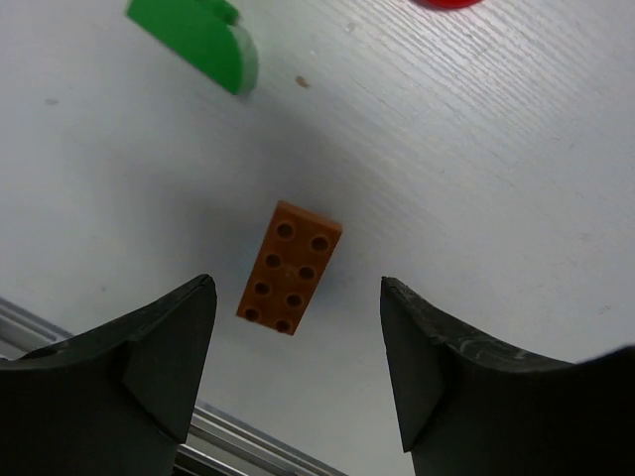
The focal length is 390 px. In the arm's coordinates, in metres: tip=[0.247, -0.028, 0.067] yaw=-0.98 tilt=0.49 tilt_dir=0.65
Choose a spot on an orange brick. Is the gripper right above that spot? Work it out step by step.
Orange brick: at (301, 238)
Spot straight below the gripper: (300, 254)
Offset right in the image ≈ 0.001 m
Offset up in the image ≈ 0.008 m
Image right, in the arm's axes = (cos(yaw), sin(yaw)) = (cos(-0.98), sin(-0.98)) = (0.557, -0.830)
Image up, in the arm's axes = (-sin(yaw), cos(yaw)) = (0.830, 0.557)
Move = offset right × image right + offset up × image up = 0.001 × (0.557, -0.830) + 0.008 × (0.830, 0.557) = (0.007, 0.004) m
Target = tip + move = (0.247, -0.028) + (0.007, 0.004) = (0.254, -0.024) m
Length of the move = √(0.007² + 0.004²) = 0.008 m
Lined up (within 0.02 m)? 0.008 < 0.02, so yes
